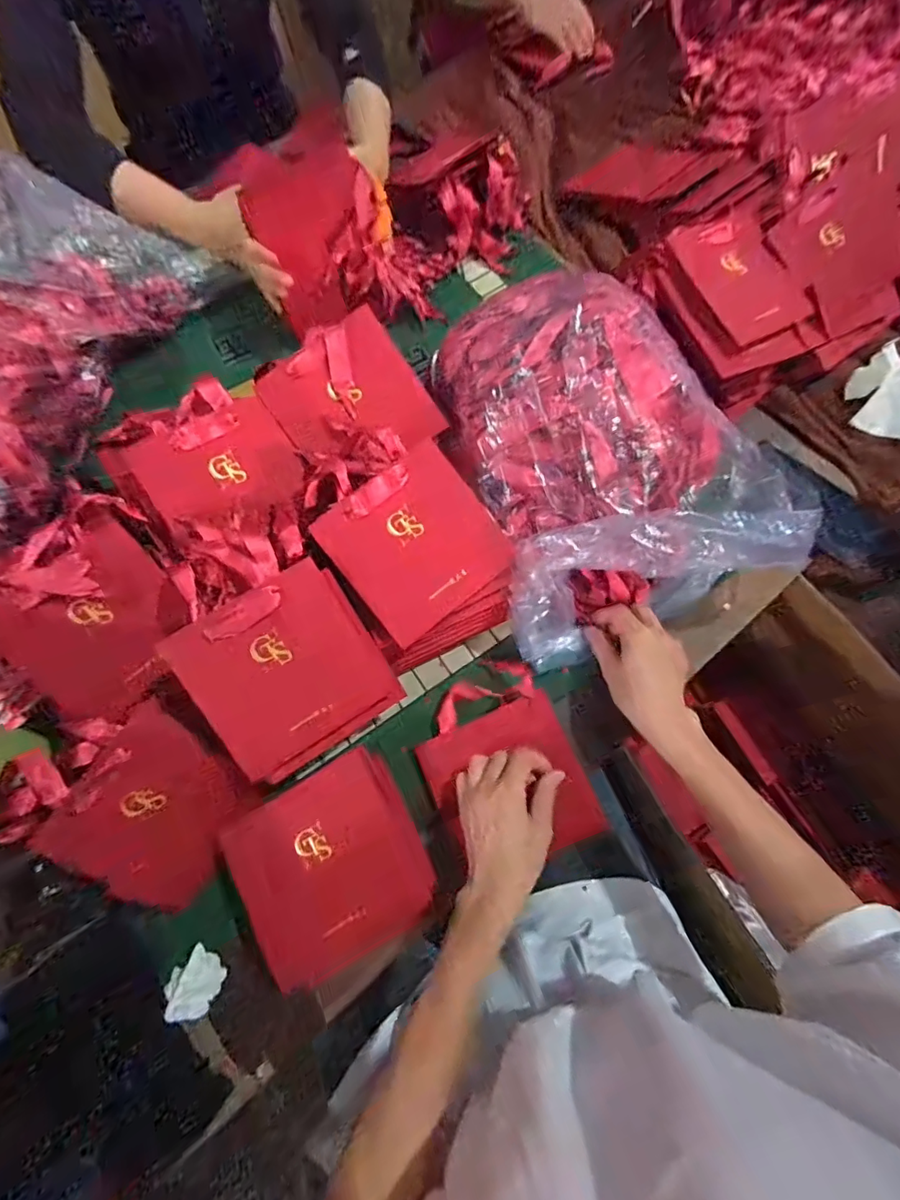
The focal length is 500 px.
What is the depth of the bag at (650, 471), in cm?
50.3
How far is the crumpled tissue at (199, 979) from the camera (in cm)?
43.4
